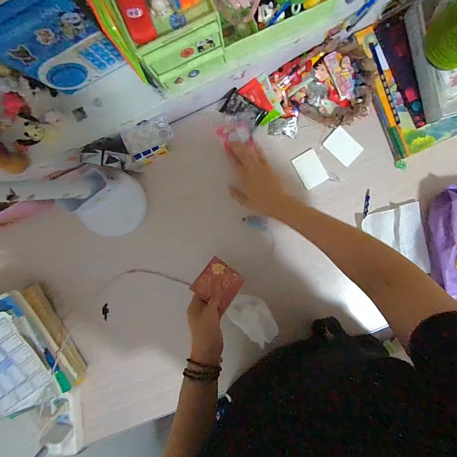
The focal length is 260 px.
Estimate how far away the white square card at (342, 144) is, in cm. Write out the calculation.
Edges: (329, 134), (356, 159)
Real span ≈ 7.6 cm
Span in pixels = √((356 - 329)² + (159 - 134)²) = 37 px
Distance from the camera = focal length × real span / span in pixels = 260 × 7.6 / 37 = 53.4 cm
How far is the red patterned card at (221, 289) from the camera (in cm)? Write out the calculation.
Edges: (231, 267), (203, 302)
Real span ≈ 8.7 cm
Span in pixels = √((231 - 203)² + (302 - 267)²) = 45 px
Distance from the camera = focal length × real span / span in pixels = 260 × 8.7 / 45 = 50.3 cm
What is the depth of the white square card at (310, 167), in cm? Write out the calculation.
Edges: (301, 154), (319, 185)
Real span ≈ 7.6 cm
Span in pixels = √((319 - 301)² + (185 - 154)²) = 36 px
Distance from the camera = focal length × real span / span in pixels = 260 × 7.6 / 36 = 54.9 cm
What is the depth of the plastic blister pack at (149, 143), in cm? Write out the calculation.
Edges: (126, 151), (171, 129)
Real span ≈ 9.5 cm
Span in pixels = √((171 - 126)² + (151 - 129)²) = 50 px
Distance from the camera = focal length × real span / span in pixels = 260 × 9.5 / 50 = 49.4 cm
